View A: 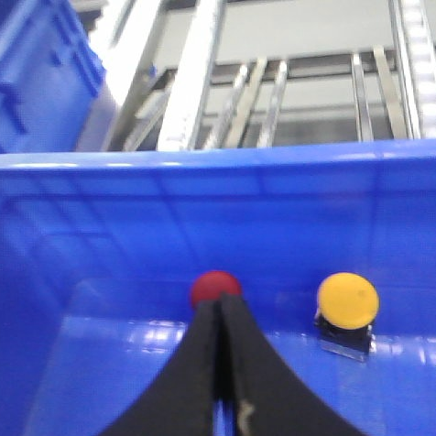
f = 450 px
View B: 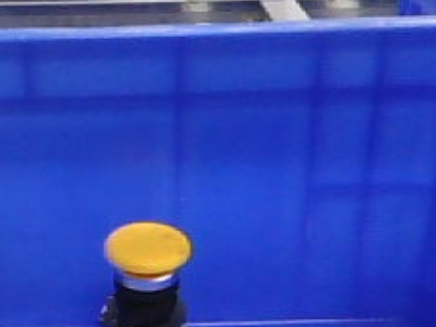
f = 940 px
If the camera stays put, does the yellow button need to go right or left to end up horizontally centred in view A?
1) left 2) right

1

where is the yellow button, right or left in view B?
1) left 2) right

1

